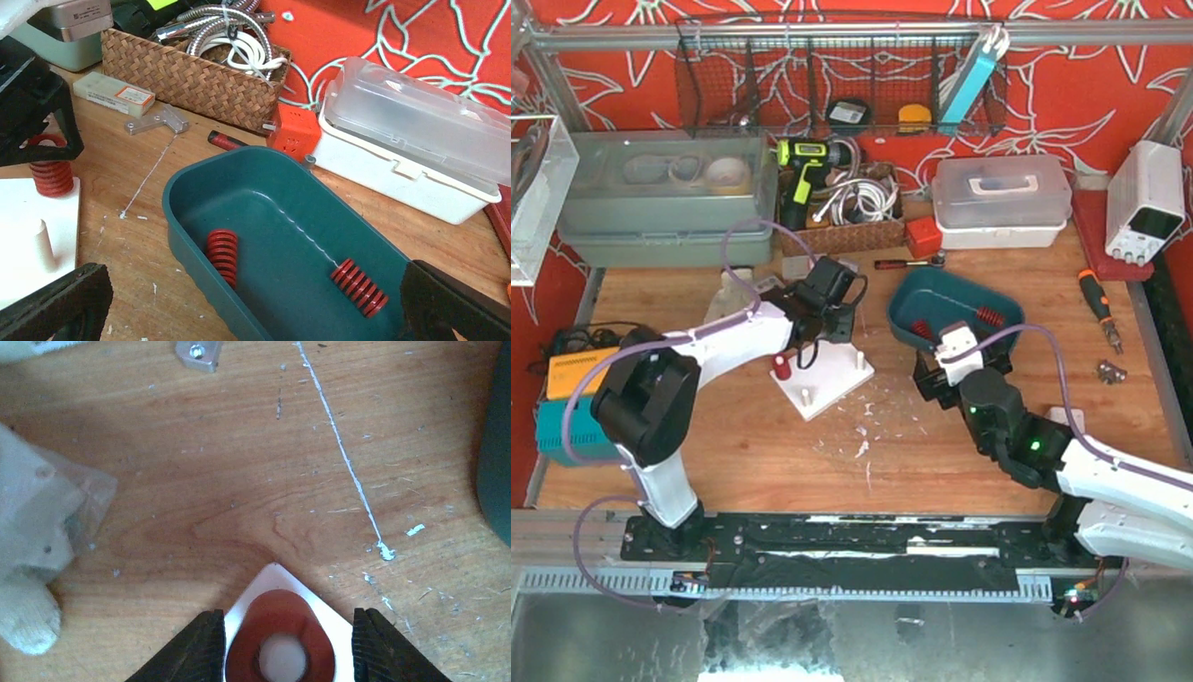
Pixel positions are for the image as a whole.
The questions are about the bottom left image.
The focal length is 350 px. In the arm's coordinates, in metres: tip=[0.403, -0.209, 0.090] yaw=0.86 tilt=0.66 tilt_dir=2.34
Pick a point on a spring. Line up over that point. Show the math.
Spring: at (243, 650)
Spot straight below the gripper: (287, 625)
Error right in the image ≈ -0.011 m
Error up in the image ≈ -0.007 m
Image right, in the arm's axes = (cos(yaw), sin(yaw)) = (cos(0.86), sin(0.86)) = (0.652, 0.758)
Image up, in the arm's axes = (-sin(yaw), cos(yaw)) = (-0.758, 0.652)
Move = error right * image right + error up * image up = -0.011 * (0.652, 0.758) + (-0.007) * (-0.758, 0.652) = (-0.002, -0.013) m
Target = tip + move = (0.403, -0.209) + (-0.002, -0.013) = (0.401, -0.222) m
Length of the move = sqrt((-0.002)^2 + (-0.013)^2) = 0.013 m
Already lined up (within 0.02 m)? 0.013 < 0.02, so yes
